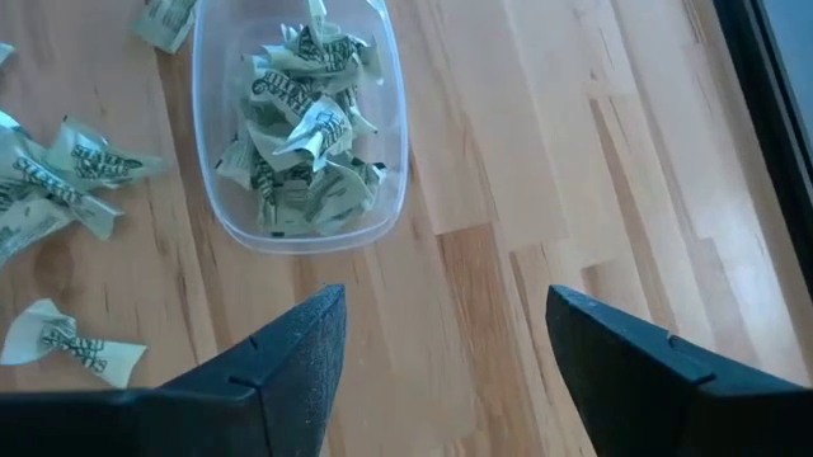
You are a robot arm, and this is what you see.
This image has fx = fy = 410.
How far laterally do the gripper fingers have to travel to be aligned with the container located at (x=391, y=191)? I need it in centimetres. 2.3cm to the left.
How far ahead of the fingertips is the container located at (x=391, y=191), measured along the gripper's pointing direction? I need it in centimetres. Approx. 14.5cm.
